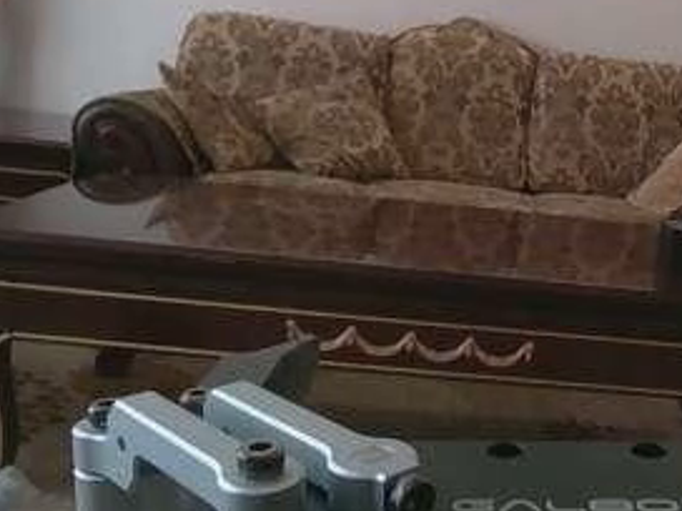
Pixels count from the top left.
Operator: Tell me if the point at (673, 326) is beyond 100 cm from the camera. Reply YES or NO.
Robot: YES
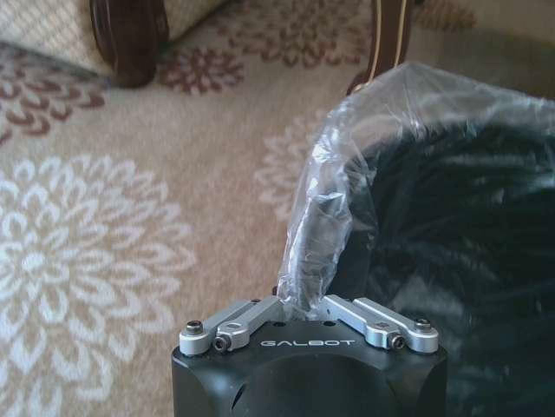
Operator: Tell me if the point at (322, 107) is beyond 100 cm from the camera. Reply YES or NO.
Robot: NO
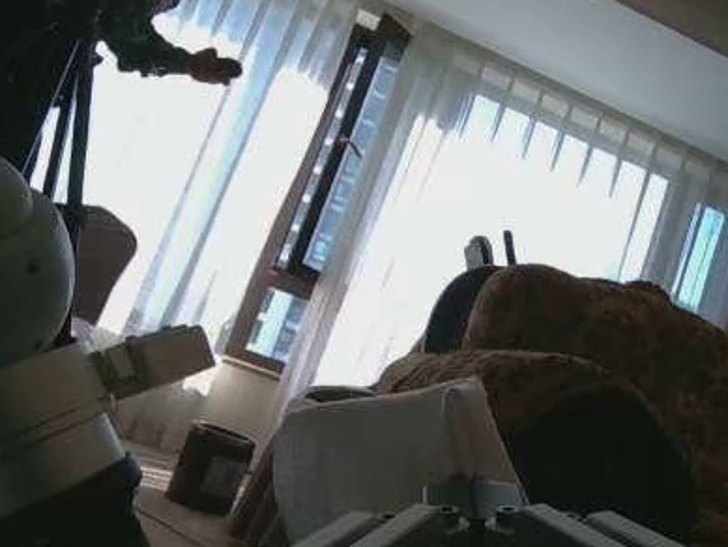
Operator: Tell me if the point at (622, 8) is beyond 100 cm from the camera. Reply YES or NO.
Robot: YES
